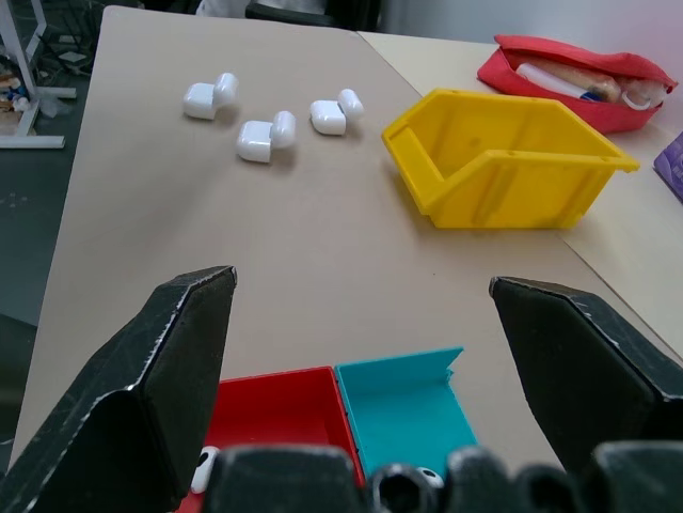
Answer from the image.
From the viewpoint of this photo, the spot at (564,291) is 0.078m away.
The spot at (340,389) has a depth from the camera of 0.180m.
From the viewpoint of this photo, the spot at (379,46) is 0.676m away.
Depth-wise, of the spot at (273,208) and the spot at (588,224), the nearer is the spot at (273,208).
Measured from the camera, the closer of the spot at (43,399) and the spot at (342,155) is the spot at (43,399).
